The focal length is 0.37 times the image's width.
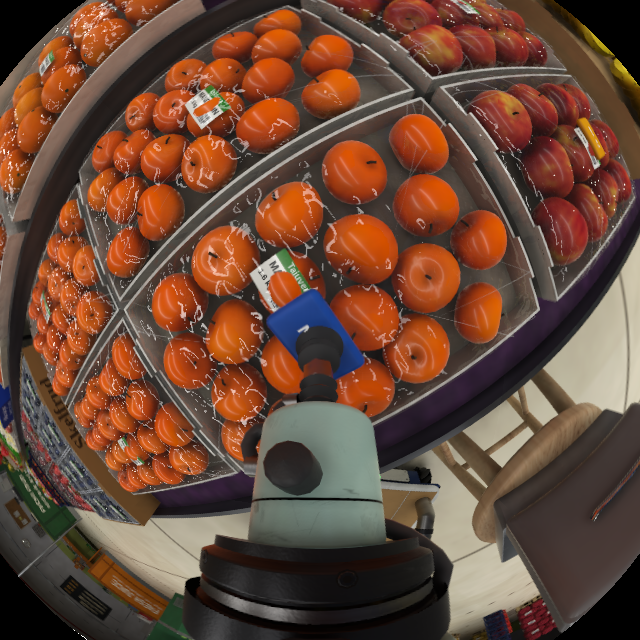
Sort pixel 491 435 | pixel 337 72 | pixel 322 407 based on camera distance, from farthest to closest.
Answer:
pixel 491 435, pixel 337 72, pixel 322 407

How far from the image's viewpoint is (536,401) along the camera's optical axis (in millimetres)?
587

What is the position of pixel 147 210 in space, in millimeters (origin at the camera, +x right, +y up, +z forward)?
(-149, 95, 154)

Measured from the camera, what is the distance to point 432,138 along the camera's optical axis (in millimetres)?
128

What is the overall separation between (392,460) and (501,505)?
0.17 meters

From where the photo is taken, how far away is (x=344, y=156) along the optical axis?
0.14 metres

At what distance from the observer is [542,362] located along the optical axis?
0.21m

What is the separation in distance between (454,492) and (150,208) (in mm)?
1162

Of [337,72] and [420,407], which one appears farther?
[420,407]

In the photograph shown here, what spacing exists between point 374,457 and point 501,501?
1.029 ft

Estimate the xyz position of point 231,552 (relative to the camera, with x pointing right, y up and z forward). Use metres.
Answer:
(-0.018, -0.049, 0.030)

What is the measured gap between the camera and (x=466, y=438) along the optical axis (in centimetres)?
31.9

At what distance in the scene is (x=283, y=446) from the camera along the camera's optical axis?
0.157 ft

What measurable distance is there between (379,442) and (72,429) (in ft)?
2.10

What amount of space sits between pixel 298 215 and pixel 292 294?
0.179ft

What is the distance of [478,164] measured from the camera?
159mm

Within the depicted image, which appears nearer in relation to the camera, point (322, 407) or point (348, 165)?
point (322, 407)

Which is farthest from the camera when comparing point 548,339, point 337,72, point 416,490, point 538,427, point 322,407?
point 416,490

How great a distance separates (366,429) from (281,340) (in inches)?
2.67

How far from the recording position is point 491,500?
0.634ft

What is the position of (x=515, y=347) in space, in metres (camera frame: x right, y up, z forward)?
(0.261, -0.037, 0.243)

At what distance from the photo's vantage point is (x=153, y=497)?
37.3 centimetres

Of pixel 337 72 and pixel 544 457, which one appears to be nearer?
pixel 337 72
